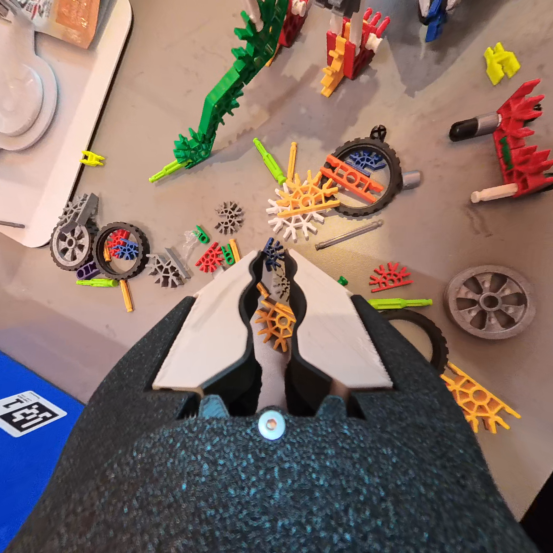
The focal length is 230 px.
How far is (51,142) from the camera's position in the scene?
0.660ft

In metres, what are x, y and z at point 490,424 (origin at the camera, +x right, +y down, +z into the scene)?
(0.109, 0.076, 0.119)

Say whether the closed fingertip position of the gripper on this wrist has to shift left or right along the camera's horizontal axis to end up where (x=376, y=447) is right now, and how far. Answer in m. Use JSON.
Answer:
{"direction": "right", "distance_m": 0.021}

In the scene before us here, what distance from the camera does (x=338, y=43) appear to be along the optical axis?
129mm

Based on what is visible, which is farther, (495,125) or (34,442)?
(34,442)

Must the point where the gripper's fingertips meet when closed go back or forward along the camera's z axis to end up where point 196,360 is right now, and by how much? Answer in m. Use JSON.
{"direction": "back", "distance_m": 0.082}

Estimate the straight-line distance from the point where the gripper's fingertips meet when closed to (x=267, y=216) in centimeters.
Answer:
2.7

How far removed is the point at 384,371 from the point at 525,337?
11.4 cm

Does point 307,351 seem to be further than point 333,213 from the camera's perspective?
No

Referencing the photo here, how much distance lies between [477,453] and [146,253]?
0.646 feet

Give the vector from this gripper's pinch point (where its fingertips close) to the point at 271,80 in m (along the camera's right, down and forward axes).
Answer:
(-0.004, -0.119, 0.008)

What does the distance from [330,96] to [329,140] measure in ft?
0.10

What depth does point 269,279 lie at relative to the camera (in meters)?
0.16

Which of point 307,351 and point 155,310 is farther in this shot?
point 155,310

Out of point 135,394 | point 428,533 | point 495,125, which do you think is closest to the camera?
point 428,533

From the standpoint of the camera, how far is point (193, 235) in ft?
0.54

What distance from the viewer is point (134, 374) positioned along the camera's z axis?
0.216 feet

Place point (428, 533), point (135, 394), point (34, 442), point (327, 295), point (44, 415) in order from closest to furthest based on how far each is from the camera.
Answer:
point (428, 533)
point (135, 394)
point (327, 295)
point (34, 442)
point (44, 415)

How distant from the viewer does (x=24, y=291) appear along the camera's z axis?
0.680 ft

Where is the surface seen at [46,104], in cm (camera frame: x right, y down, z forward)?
(-19.5, -14.6, 19.7)

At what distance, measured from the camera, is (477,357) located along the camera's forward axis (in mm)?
126

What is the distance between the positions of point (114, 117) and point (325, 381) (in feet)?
0.82

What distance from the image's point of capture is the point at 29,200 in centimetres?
20.5

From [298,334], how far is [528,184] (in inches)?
5.55

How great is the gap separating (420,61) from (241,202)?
136 mm

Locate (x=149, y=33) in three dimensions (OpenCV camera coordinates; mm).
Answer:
(-101, -193, 185)

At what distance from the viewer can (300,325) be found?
81 millimetres
